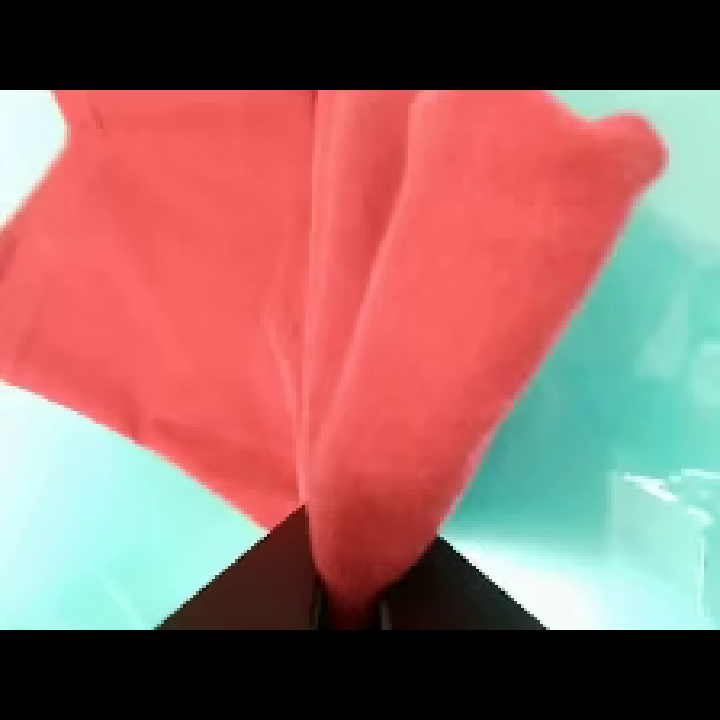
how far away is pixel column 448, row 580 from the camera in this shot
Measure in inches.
4.8 in
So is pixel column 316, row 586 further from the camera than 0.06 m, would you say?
Yes
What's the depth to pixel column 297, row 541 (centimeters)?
13.5 cm
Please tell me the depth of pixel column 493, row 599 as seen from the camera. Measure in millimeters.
116 mm
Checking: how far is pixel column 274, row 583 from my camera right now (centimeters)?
11.8 cm
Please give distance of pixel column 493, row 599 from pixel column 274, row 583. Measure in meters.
0.035 m
